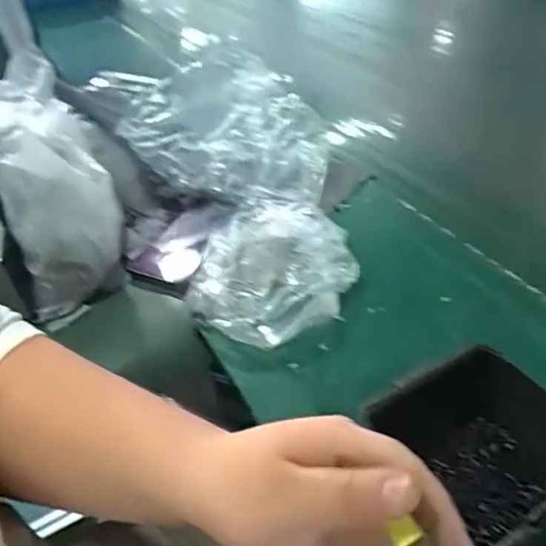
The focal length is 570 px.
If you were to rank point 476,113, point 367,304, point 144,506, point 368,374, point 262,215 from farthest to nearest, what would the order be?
point 476,113 → point 262,215 → point 367,304 → point 368,374 → point 144,506

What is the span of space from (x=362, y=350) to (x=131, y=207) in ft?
1.171

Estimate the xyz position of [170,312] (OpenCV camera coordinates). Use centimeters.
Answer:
(-10.3, 3.9, 56.6)

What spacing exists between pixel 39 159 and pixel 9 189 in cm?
4.2

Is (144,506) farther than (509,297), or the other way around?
(509,297)

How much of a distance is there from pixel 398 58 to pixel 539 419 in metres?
0.936

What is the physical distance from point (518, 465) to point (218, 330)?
275mm

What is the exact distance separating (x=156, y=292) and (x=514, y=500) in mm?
371

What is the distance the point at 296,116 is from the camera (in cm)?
78.1

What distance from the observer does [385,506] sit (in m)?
0.236

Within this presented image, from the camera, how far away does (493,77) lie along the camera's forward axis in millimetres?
1012

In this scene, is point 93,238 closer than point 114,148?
Yes

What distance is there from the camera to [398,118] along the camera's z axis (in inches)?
49.59

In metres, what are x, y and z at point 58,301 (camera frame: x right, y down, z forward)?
(-0.215, 0.029, 0.569)

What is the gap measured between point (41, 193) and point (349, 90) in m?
0.921

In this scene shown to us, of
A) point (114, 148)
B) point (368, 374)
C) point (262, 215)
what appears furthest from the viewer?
point (114, 148)

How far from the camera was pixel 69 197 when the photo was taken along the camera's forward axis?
0.561m

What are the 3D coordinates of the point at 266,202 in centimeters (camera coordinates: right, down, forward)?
(-0.7, -7.7, 61.8)

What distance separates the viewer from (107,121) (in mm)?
717

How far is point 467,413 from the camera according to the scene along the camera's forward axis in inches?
16.38

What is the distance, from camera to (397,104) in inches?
48.87

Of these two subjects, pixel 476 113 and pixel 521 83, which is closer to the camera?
pixel 521 83

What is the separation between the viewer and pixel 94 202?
1.907 ft
